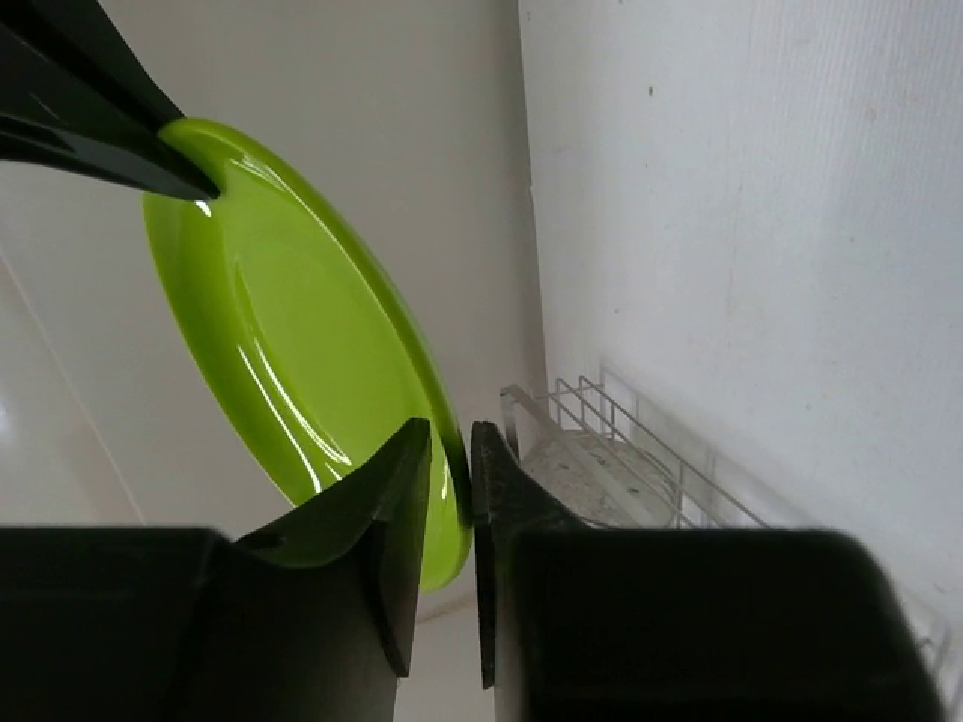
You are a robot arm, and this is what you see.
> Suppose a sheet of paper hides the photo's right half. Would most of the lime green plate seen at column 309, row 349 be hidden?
no
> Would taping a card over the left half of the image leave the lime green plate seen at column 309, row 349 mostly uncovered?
no
